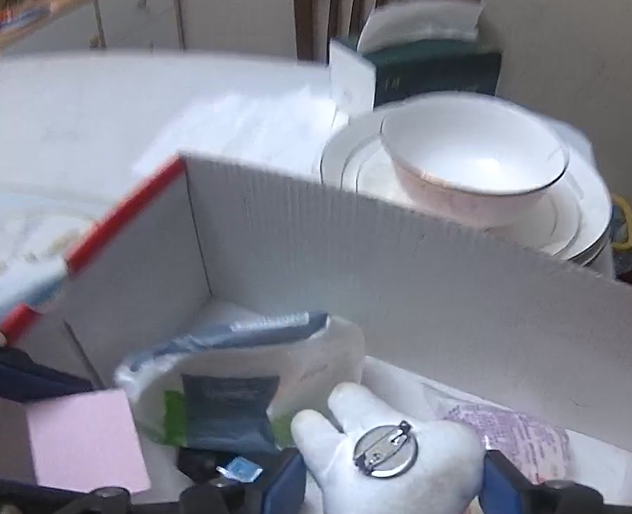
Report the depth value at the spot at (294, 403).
About 22.9 cm.

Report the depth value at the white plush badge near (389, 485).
About 12.2 cm.

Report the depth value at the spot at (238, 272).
About 30.7 cm.

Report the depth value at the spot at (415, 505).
About 11.9 cm.

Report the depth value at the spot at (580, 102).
About 109.2 cm.

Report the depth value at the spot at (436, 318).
About 25.3 cm.

